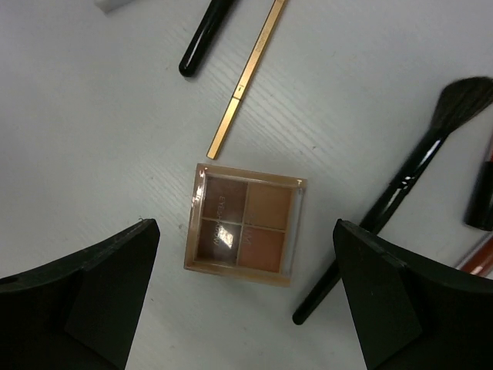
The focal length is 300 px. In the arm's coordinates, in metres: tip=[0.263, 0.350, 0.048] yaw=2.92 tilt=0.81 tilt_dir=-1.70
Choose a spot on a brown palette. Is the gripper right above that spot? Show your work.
Brown palette: pixel (246, 223)
Going straight down, the gripper lands at: (251, 214)
Error right in the image ~ -0.003 m
Error up in the image ~ -0.006 m
Image right, in the arm's axes = (cos(yaw), sin(yaw)) = (cos(2.92), sin(2.92)) = (-0.976, 0.220)
Image up, in the arm's axes = (-sin(yaw), cos(yaw)) = (-0.220, -0.976)
Move = error right * image right + error up * image up = -0.003 * (-0.976, 0.220) + (-0.006) * (-0.220, -0.976) = (0.004, 0.005) m
New position = tip + move = (0.263, 0.350) + (0.004, 0.005) = (0.267, 0.355) m
Distance to move = sqrt(0.004**2 + 0.005**2) = 0.006 m
Lined up (within 0.02 m)? 0.006 < 0.02, so yes
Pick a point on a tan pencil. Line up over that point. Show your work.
Tan pencil: pixel (246, 73)
Going straight down, the gripper lands at: (251, 214)
Error right in the image ~ -0.002 m
Error up in the image ~ 0.086 m
Image right, in the arm's axes = (cos(yaw), sin(yaw)) = (cos(2.92), sin(2.92)) = (-0.976, 0.220)
Image up, in the arm's axes = (-sin(yaw), cos(yaw)) = (-0.220, -0.976)
Move = error right * image right + error up * image up = -0.002 * (-0.976, 0.220) + 0.086 * (-0.220, -0.976) = (-0.017, -0.084) m
New position = tip + move = (0.263, 0.350) + (-0.017, -0.084) = (0.246, 0.266) m
Distance to move = sqrt((-0.017)**2 + (-0.084)**2) = 0.086 m
Lined up before moving (within 0.02 m)? 0.086 >= 0.02, so no
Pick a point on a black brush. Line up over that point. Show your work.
Black brush: pixel (400, 193)
Going straight down, the gripper lands at: (251, 214)
Error right in the image ~ 0.087 m
Error up in the image ~ 0.013 m
Image right, in the arm's axes = (cos(yaw), sin(yaw)) = (cos(2.92), sin(2.92)) = (-0.976, 0.220)
Image up, in the arm's axes = (-sin(yaw), cos(yaw)) = (-0.220, -0.976)
Move = error right * image right + error up * image up = 0.087 * (-0.976, 0.220) + 0.013 * (-0.220, -0.976) = (-0.088, 0.006) m
New position = tip + move = (0.263, 0.350) + (-0.088, 0.006) = (0.175, 0.356) m
Distance to move = sqrt((-0.088)**2 + 0.006**2) = 0.088 m
Lined up before moving (within 0.02 m)? 0.088 >= 0.02, so no
